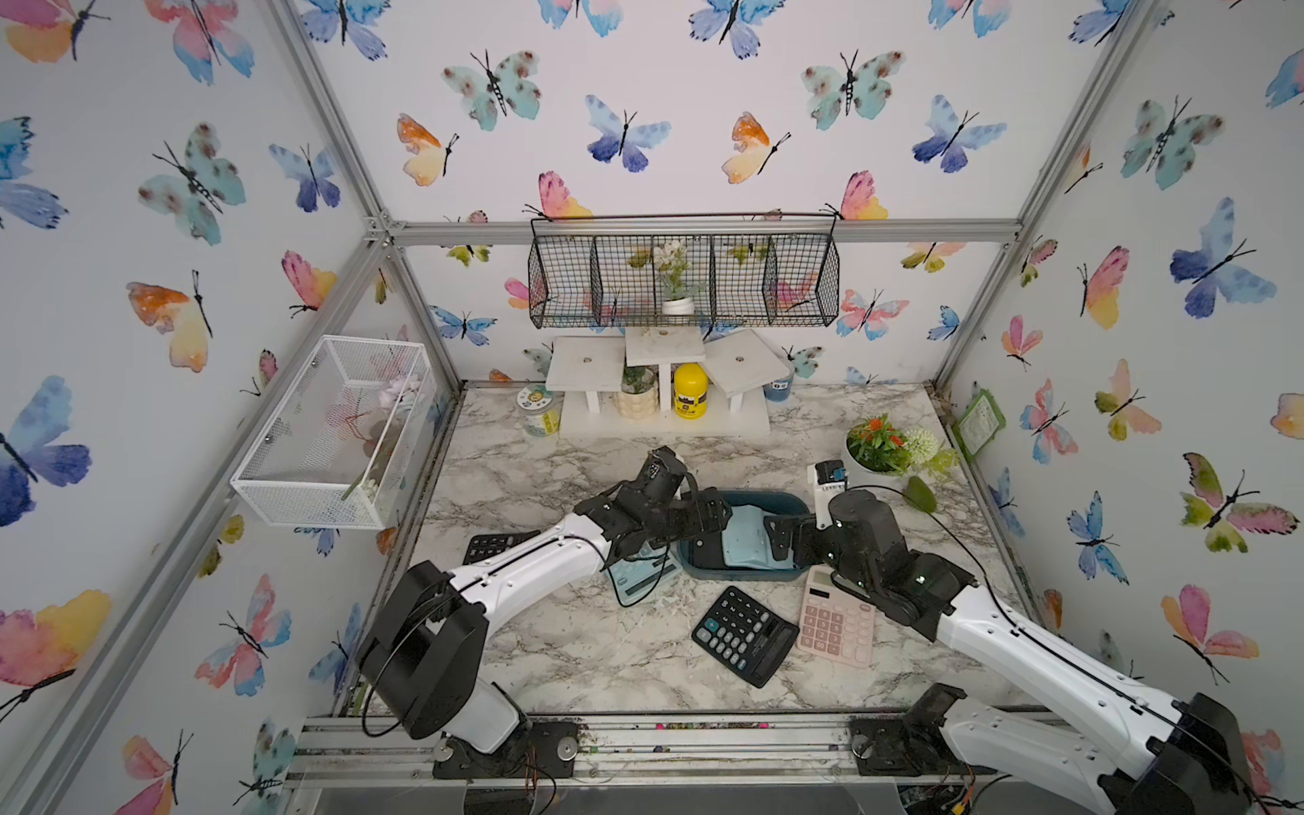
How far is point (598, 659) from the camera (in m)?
0.84
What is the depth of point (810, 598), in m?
0.88
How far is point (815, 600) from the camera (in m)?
0.88
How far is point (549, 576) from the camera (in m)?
0.52
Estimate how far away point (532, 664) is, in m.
0.84
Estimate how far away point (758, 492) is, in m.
1.05
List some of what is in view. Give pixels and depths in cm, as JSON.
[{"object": "pink calculator", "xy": [835, 623], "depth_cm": 85.6}, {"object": "cream bumpy plant pot", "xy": [639, 392], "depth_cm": 112.4}, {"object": "blue can", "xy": [775, 391], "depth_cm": 117.9}, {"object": "black calculator front", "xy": [747, 636], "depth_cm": 83.4}, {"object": "sunflower seed can", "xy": [540, 407], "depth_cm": 107.7}, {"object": "white wooden riser shelf", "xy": [595, 412], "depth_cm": 115.4}]
